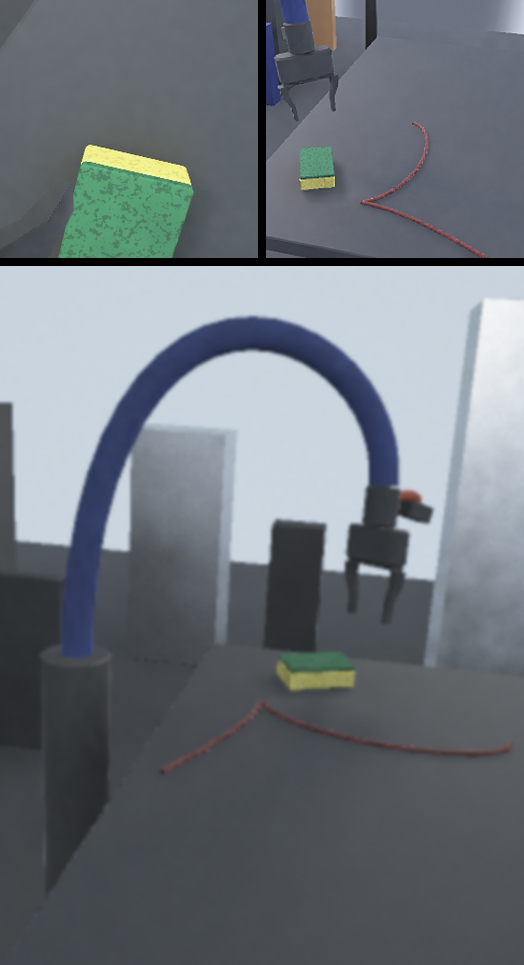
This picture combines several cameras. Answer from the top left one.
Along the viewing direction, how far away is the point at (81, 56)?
209 millimeters, roughly.
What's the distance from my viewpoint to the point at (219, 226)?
241 millimeters from the camera.
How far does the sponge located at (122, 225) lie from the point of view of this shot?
Estimated at 207 millimeters.
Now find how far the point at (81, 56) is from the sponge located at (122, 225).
It comes to 88 millimeters.
